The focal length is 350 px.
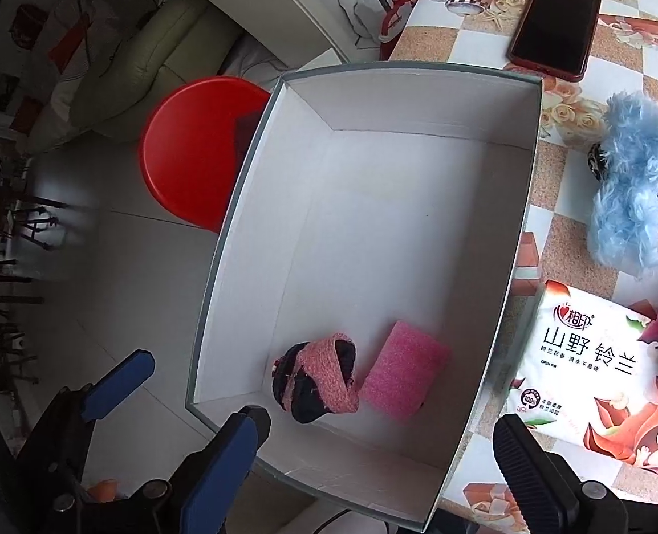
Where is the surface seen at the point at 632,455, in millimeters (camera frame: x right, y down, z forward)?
(181, 107, 129)

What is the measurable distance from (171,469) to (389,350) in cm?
146.0

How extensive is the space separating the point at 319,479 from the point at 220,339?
13.5 centimetres

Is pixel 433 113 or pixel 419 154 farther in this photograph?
pixel 419 154

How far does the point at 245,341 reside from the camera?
0.303 meters

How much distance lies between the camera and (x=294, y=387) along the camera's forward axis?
258mm

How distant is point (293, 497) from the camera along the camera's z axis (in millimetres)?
874

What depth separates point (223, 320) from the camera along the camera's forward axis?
0.275 m

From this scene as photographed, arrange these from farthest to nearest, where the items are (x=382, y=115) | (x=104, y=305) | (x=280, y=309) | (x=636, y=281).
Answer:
(x=104, y=305)
(x=280, y=309)
(x=382, y=115)
(x=636, y=281)

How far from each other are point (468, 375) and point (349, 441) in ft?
0.378

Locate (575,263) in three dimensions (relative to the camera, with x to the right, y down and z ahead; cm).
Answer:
(18.6, -1.0, 22.2)

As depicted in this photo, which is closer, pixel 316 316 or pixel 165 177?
pixel 316 316

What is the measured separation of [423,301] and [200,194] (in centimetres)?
56.8

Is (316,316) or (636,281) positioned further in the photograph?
(316,316)

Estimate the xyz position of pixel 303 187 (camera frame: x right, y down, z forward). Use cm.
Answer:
(-2.5, -7.6, 33.1)

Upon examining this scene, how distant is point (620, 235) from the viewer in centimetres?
17.3

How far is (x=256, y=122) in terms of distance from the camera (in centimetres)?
68.9

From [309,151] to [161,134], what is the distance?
443 mm

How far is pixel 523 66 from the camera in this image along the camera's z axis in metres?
0.263

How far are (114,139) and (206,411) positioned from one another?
176.2cm

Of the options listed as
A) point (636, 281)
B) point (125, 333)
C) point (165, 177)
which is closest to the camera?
point (636, 281)

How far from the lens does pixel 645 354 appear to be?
13.8 cm

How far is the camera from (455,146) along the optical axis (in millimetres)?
281
